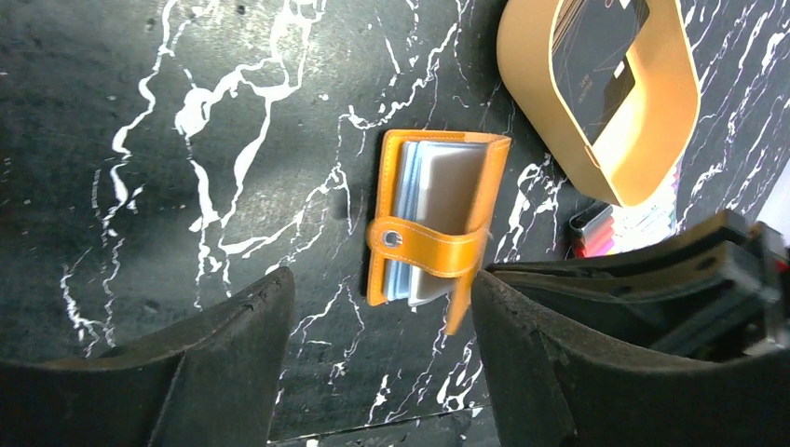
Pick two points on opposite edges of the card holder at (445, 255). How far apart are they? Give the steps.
Physical span ≈ 6.1 cm
Opposite edges: (375, 210), (487, 237)
Span in the image = √((487 − 375)² + (237 − 210)²) = 115 px
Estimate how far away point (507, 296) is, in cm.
11.1
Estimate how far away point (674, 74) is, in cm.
28.3
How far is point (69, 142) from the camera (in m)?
0.15
